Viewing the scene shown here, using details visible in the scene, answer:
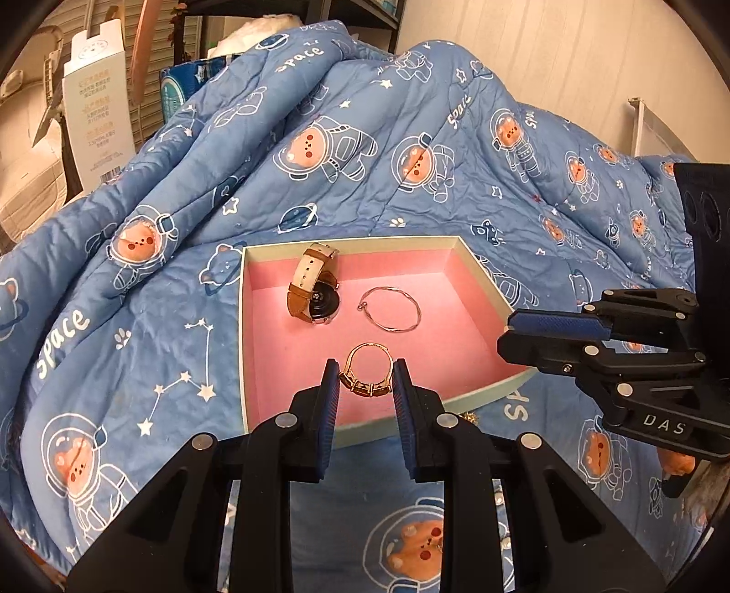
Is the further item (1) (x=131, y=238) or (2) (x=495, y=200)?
(2) (x=495, y=200)

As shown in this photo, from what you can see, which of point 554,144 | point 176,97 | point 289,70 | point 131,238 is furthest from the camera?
point 554,144

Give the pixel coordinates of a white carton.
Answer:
[98,110]

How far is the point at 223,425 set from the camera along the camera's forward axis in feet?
0.494

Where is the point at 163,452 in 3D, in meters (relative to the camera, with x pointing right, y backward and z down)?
(-0.127, -0.122, 0.100)

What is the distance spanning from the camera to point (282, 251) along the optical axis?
217 mm

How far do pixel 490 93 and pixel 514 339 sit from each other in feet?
1.341

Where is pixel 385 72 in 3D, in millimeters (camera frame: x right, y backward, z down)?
(26, -260, -268)

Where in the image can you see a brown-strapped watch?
(314, 291)

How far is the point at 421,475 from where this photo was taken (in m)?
0.066

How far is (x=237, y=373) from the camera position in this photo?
179 millimetres

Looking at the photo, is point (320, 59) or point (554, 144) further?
point (554, 144)

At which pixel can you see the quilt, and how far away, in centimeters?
[136, 319], 17.9 centimeters

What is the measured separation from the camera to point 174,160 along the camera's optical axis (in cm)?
24.0

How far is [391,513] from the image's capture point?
5.20 inches

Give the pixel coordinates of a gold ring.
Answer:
(367, 374)

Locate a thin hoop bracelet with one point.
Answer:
(392, 308)

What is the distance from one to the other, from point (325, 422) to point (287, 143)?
0.957 feet

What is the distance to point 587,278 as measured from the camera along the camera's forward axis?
31.3 centimetres

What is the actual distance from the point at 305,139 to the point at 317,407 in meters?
0.273

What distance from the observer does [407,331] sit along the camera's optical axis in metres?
0.233

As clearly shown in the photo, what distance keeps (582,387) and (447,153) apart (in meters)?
0.342
